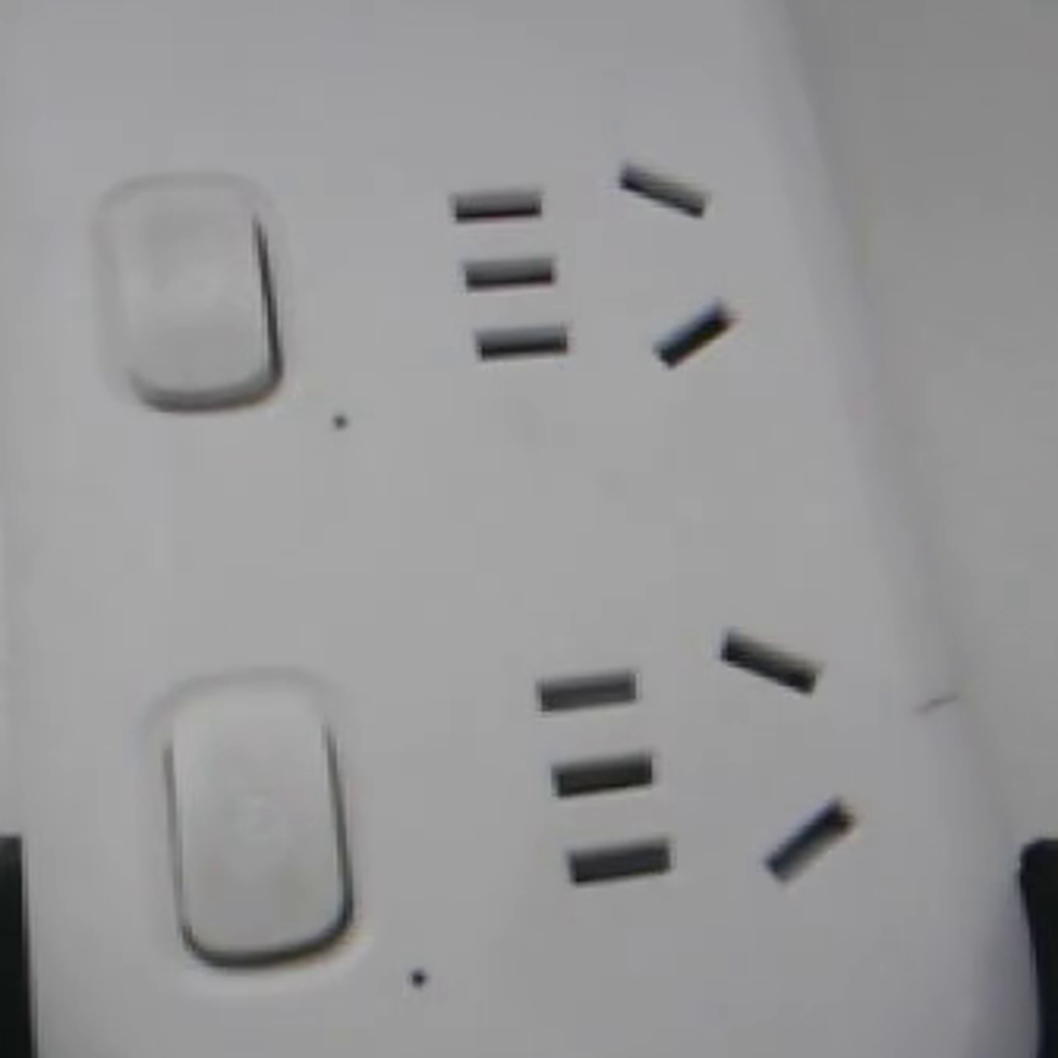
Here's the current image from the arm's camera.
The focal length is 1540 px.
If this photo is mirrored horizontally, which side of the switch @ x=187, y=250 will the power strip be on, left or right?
left
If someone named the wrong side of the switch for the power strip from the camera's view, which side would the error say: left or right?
left
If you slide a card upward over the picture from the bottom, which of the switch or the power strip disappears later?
the switch
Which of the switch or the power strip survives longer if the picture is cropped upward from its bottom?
the switch
